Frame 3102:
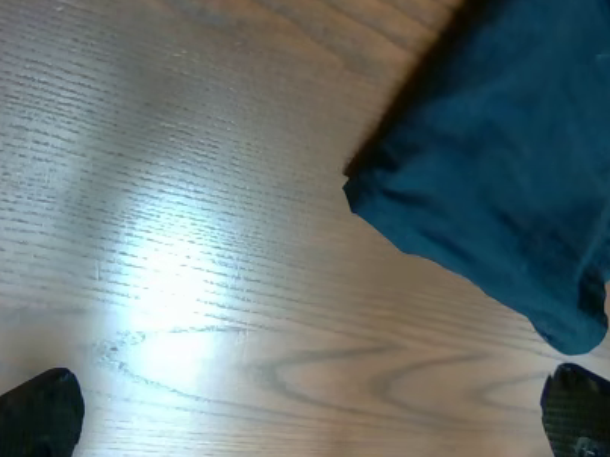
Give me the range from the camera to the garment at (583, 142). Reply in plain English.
The estimated depth of the garment at (583, 142) from the camera is 29.9cm.
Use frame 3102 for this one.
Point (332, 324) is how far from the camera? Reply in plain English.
Point (332, 324) sits 35.0cm from the camera.
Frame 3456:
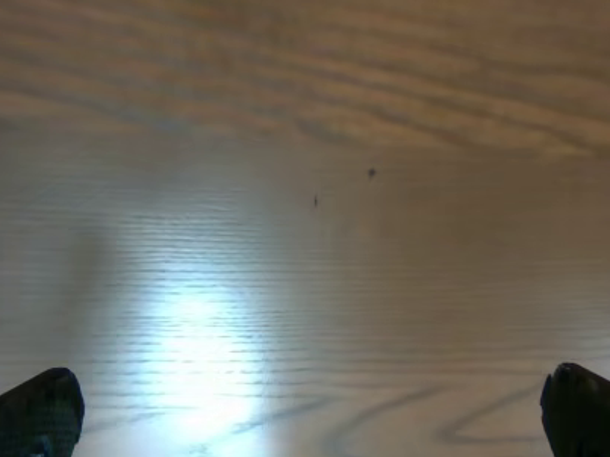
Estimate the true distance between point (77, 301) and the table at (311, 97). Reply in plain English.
The distance of point (77, 301) from the table at (311, 97) is about 17.8cm.
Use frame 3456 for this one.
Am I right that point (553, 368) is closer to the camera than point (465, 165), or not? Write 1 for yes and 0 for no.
0
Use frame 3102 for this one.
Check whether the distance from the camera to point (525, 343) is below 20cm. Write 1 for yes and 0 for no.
0
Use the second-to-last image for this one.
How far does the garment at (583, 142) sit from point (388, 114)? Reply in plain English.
The distance from point (388, 114) to the garment at (583, 142) is 13.0cm.
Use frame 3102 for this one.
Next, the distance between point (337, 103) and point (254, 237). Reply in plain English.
A string stretched from point (337, 103) to point (254, 237) would measure 9.4cm.
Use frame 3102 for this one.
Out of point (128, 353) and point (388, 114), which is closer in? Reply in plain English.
From the camera's viewpoint, the closer of point (128, 353) and point (388, 114) is point (388, 114).
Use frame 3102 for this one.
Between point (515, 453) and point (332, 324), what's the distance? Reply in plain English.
The direct distance between point (515, 453) and point (332, 324) works out to 29.0cm.
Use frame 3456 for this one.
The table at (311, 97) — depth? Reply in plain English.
From the look of it, the table at (311, 97) is 27.6cm from the camera.
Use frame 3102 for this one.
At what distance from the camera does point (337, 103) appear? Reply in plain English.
From where the picture was taken, point (337, 103) is about 26.3cm away.
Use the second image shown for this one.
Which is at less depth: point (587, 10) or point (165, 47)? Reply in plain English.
Of point (587, 10) and point (165, 47), the camera is closer to point (165, 47).
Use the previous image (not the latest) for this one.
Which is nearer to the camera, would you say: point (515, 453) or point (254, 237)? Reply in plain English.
Of point (515, 453) and point (254, 237), the shallower in depth is point (254, 237).
